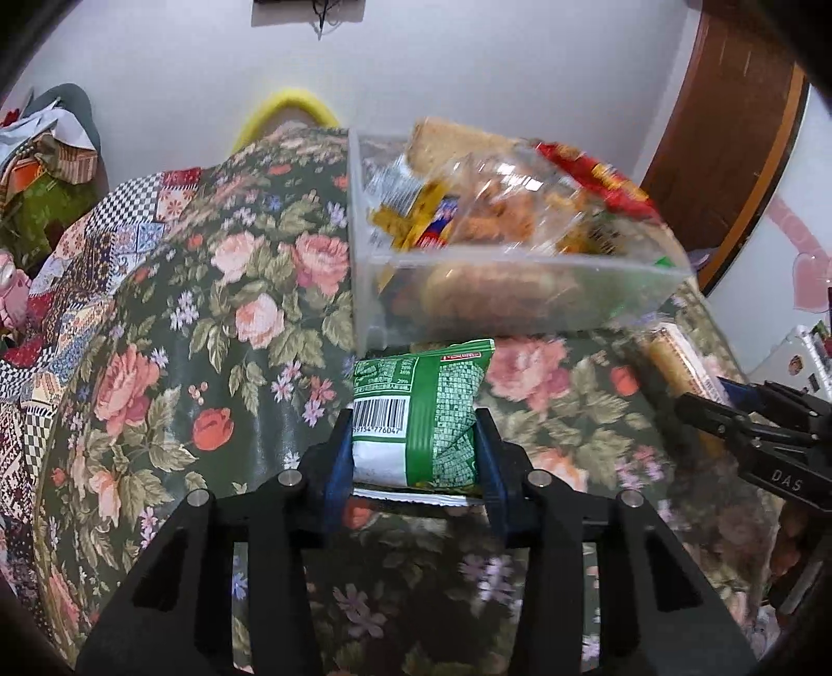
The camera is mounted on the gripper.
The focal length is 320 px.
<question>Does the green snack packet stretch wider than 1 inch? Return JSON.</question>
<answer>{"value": true}</answer>
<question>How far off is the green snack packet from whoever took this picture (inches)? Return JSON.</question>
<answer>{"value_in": 4.2}</answer>
